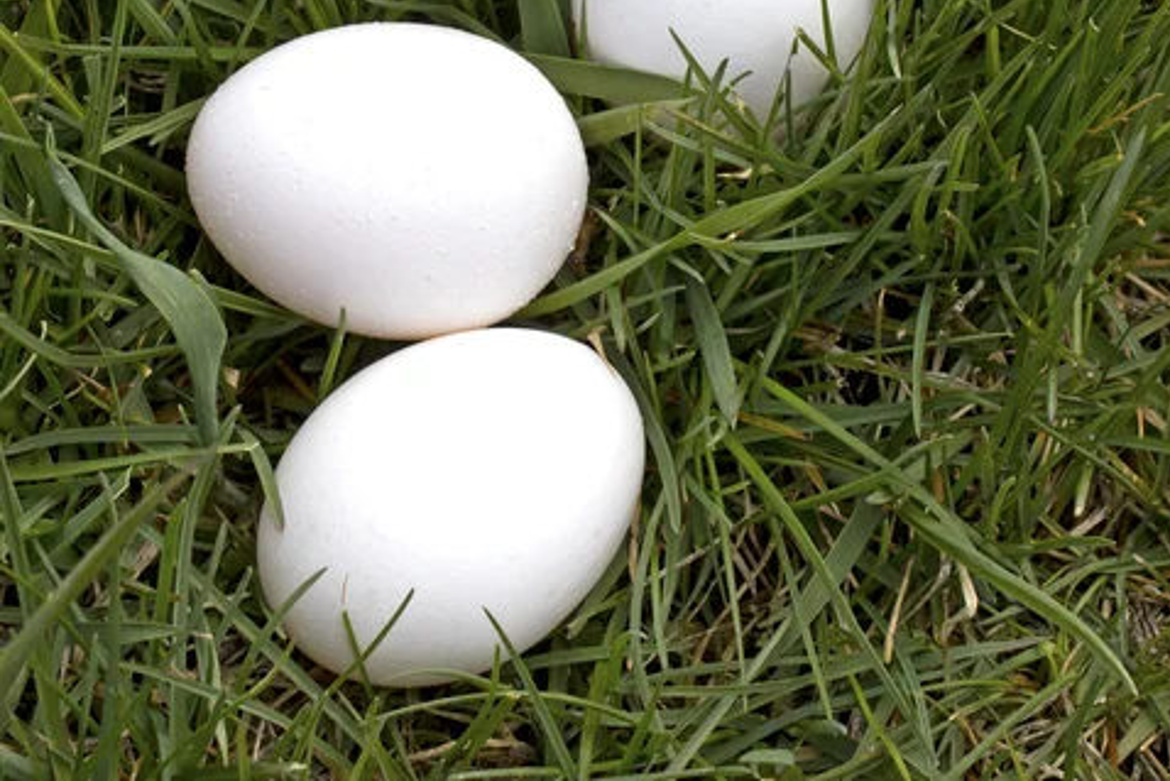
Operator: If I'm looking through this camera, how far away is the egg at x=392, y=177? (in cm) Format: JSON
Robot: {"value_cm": 36.7}
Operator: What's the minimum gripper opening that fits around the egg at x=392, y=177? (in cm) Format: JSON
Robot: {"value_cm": 4.4}
